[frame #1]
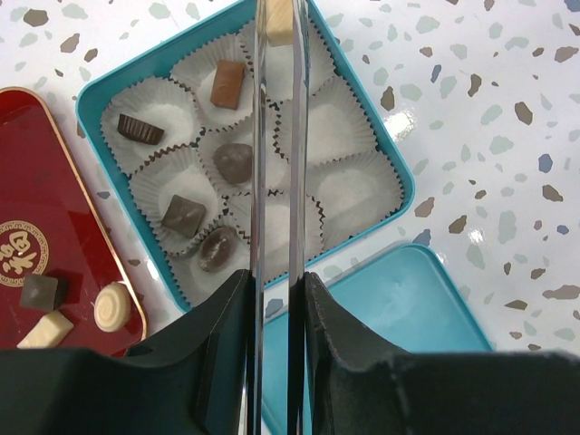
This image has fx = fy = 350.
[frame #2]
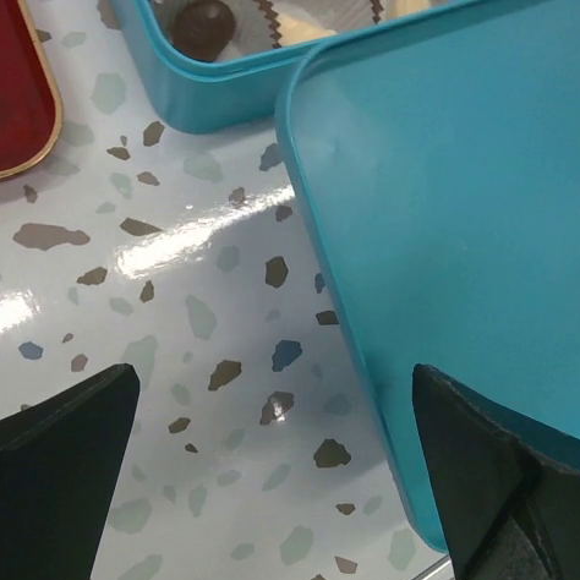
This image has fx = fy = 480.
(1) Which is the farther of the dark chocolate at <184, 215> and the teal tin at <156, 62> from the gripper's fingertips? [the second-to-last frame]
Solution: teal tin
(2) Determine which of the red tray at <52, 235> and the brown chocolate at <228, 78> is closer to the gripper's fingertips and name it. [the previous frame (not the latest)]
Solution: brown chocolate
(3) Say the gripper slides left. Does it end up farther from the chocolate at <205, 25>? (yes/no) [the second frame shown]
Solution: No.
